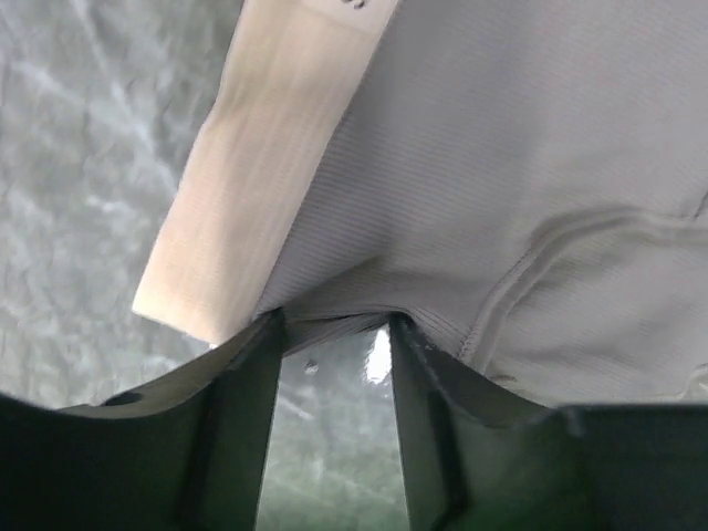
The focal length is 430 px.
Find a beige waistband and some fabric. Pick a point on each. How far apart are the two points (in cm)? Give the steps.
Beige waistband: at (301, 54), depth ≈ 11.8 cm
Fabric: at (507, 190), depth ≈ 13.7 cm
Offset in the image plane ≈ 7.2 cm
Depth offset = 13.7 - 11.8 = 1.9 cm
Straight-line distance = √(offset in the image plane² + depth offset²) = √(7.2² + 1.9²) = 7.4 cm
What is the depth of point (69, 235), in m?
0.137
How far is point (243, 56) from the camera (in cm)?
11.8
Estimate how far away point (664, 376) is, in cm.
16.2
